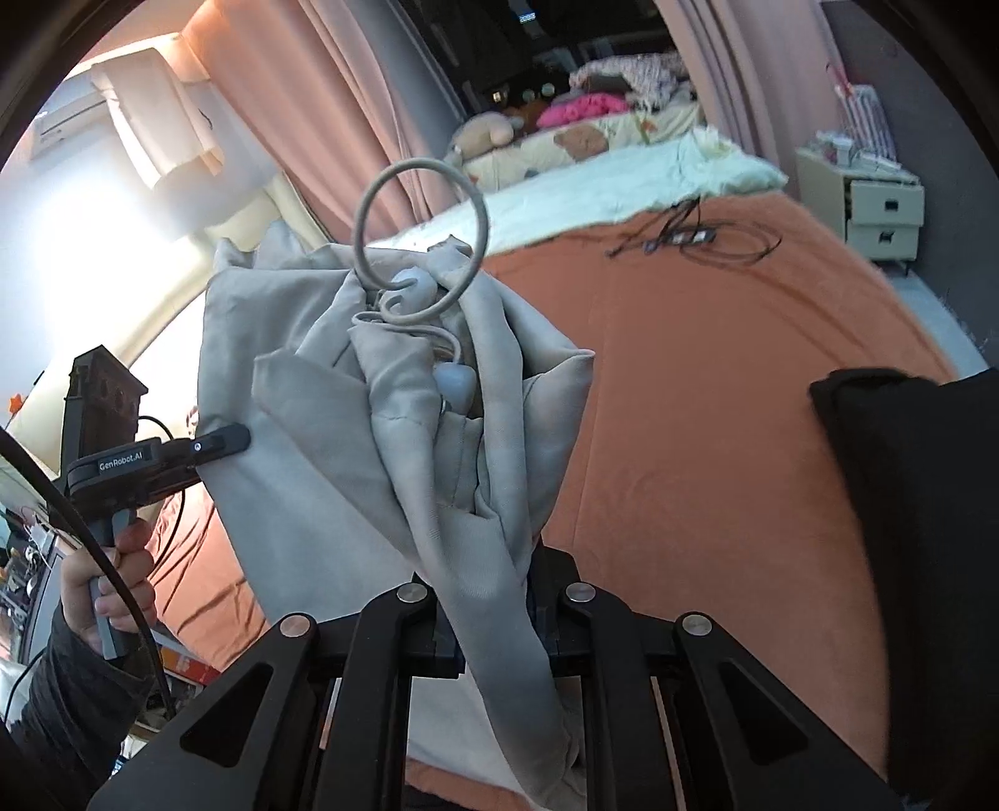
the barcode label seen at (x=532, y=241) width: Barcode label not visible.
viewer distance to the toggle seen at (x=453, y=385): 10.4 centimeters.
